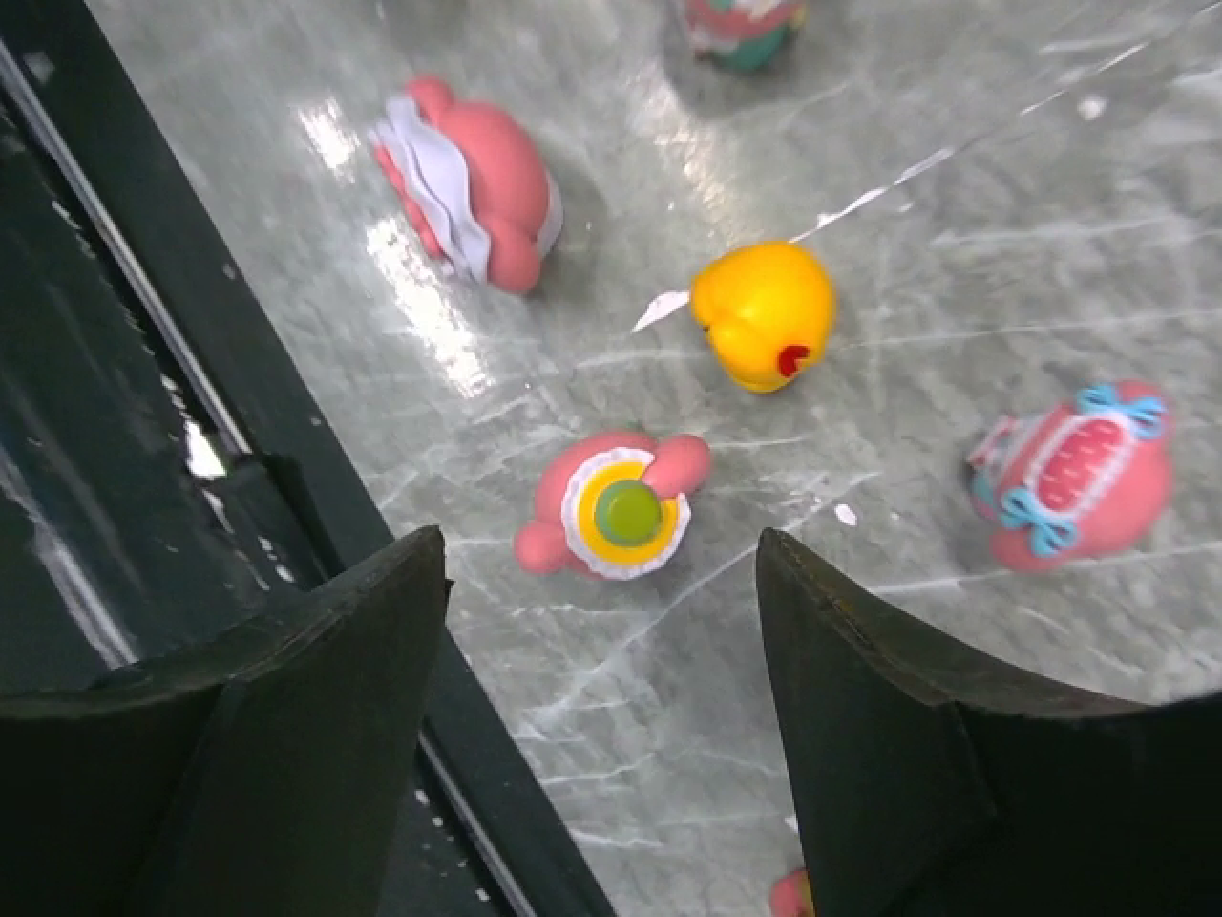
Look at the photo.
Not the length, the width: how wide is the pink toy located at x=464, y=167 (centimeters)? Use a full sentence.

The real width of the pink toy located at x=464, y=167 is roughly 3.8cm.

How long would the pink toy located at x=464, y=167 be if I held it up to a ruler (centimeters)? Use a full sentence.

The longest visible dimension of the pink toy located at x=464, y=167 is 5.8cm.

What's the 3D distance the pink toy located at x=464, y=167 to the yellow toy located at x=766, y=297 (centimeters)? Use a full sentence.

distance from the pink toy located at x=464, y=167 to the yellow toy located at x=766, y=297 is roughly 7.8cm

